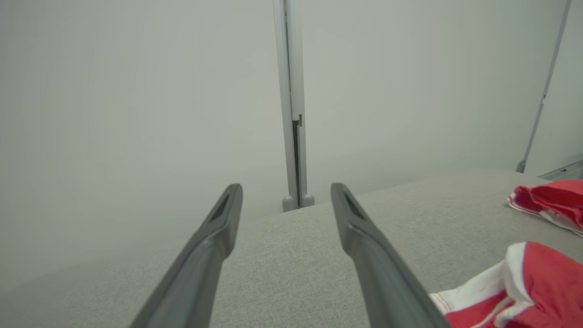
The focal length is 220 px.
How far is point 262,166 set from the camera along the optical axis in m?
0.700

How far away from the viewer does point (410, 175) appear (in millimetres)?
871

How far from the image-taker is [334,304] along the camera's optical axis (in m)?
0.231

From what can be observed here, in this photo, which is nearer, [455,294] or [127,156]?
[455,294]

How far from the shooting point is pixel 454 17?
68.9cm

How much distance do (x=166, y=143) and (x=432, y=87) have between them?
0.867 meters

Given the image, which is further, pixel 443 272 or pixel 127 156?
pixel 127 156

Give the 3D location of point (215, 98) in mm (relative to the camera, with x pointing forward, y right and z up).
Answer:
(594, -207, 203)

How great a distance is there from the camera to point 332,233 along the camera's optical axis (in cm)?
34.6

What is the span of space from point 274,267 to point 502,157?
1234 mm

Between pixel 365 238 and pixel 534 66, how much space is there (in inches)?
52.75

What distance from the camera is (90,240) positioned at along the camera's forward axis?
62.2cm

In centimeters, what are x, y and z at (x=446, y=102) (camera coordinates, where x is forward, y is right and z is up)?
(79.7, 56.4, 26.1)

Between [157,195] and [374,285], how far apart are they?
2.312 ft

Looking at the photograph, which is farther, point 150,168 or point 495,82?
point 495,82

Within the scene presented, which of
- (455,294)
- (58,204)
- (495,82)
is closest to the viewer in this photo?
(455,294)

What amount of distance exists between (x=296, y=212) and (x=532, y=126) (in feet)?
4.174

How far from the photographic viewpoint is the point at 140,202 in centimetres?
62.8

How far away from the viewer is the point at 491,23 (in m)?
0.735

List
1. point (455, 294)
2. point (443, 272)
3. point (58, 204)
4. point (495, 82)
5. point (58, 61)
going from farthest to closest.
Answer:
point (495, 82) > point (58, 204) > point (58, 61) > point (443, 272) > point (455, 294)

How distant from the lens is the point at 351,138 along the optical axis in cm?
74.1

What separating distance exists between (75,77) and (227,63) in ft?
1.150

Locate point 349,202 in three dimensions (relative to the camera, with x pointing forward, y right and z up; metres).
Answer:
(0.092, 0.024, -0.012)
